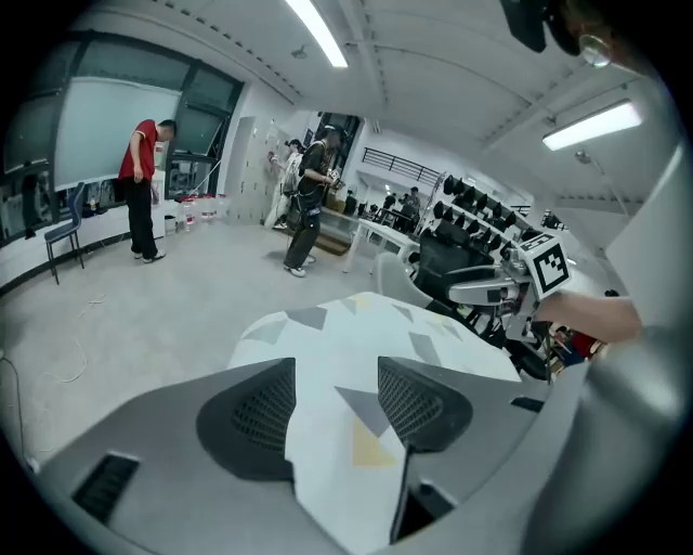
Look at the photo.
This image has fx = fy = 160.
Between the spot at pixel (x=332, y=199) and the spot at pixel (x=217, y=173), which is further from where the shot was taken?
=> The spot at pixel (x=332, y=199)
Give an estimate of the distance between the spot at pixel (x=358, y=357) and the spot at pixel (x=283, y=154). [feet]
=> 11.7 ft
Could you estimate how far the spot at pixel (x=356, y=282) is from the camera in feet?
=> 7.1 ft
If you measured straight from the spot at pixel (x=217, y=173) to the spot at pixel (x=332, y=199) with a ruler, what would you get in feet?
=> 15.8 ft
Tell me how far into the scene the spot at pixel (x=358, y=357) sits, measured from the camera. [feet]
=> 0.8 ft
